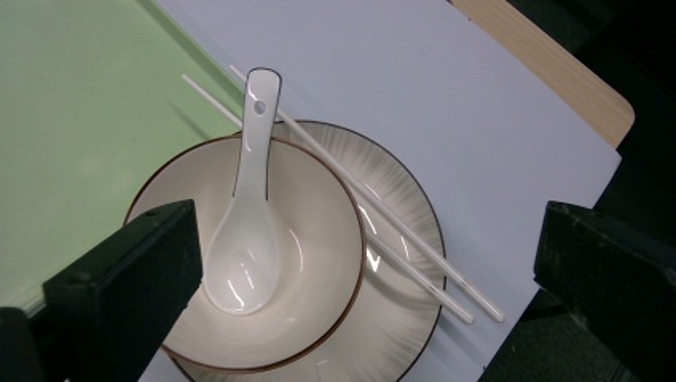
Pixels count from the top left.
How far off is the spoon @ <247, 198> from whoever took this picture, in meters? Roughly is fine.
0.19
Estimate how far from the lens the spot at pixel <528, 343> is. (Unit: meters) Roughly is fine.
0.80
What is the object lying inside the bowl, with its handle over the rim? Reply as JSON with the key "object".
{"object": "spoon"}
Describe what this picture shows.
A set of pale tableware sits on a light surface between two dark gripper fingers.
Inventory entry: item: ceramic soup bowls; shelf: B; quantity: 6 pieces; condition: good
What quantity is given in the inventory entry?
6 pieces
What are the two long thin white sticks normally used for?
They are normally used for picking up food.
